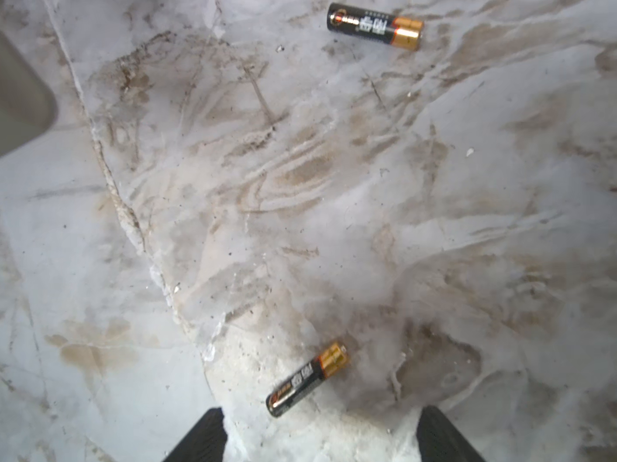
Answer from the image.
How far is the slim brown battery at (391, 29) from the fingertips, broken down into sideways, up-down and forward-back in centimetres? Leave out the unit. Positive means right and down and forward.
3.2, -11.2, 9.3
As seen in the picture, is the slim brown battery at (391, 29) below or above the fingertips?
above
